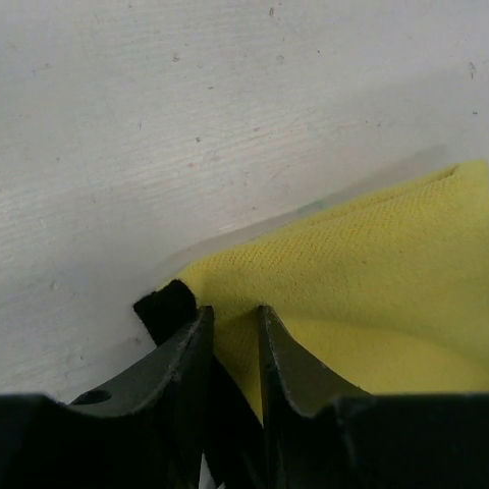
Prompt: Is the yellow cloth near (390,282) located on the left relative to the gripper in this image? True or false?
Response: False.

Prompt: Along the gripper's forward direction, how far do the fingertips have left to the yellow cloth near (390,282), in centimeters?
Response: 1.6 cm.

